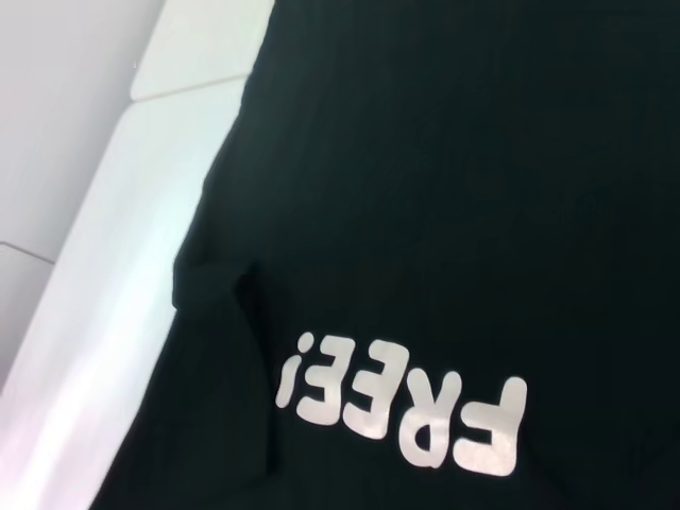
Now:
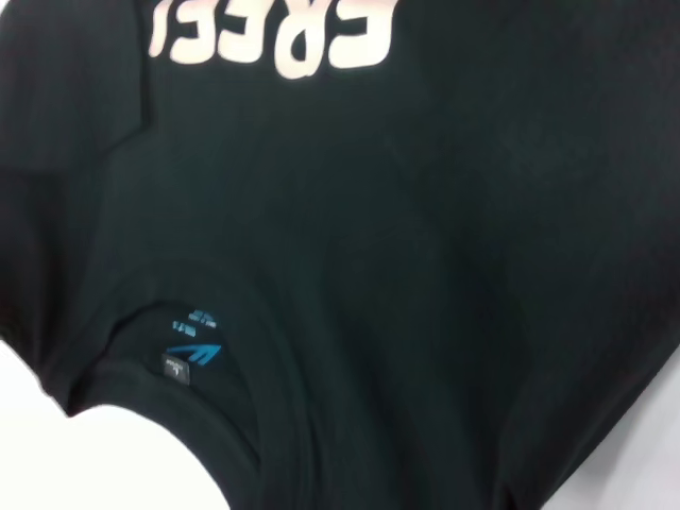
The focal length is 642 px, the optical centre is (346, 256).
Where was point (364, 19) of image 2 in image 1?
[489, 432]
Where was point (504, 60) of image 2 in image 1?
out of view
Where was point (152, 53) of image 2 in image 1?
[279, 404]
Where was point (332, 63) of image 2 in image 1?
[456, 462]
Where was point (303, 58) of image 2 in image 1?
[427, 450]
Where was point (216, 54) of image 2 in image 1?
[340, 422]
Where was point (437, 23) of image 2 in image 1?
[561, 455]
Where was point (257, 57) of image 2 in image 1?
[381, 436]
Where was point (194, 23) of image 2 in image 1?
[322, 389]
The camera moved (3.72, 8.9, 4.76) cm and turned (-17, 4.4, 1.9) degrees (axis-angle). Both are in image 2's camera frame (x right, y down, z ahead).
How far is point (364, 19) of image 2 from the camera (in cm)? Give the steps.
Same point in image 1: (489, 432)
Lens distortion: small
Corrected for the turn = (489, 432) rotated by (17, -4.4, -1.9) degrees = (436, 232)
Parallax in y = 232 − 19 = 213 px
Pixels from centre = 232 − 256 = -24 px
Depth = (focal length × move down − pixels from centre × move ahead) ÷ parallax = (642 × 8.9 − (-24) × 4.76) ÷ 213 = (5713.8 − (-114.24)) ÷ 213 = 5828.04 ÷ 213 = 27.4 cm
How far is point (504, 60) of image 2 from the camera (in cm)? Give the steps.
Same point in image 1: out of view, so can't triangulate
Depth ≈ 23.8 cm
